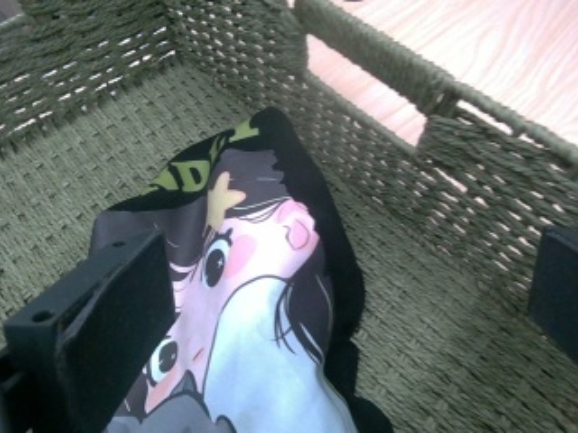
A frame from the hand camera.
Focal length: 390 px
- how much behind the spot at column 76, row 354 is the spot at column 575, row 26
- Approximately 32.7 centimeters.
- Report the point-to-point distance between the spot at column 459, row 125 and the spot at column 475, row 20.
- That's roughly 29.9 centimeters.
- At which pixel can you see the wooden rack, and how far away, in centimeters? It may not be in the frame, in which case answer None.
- None
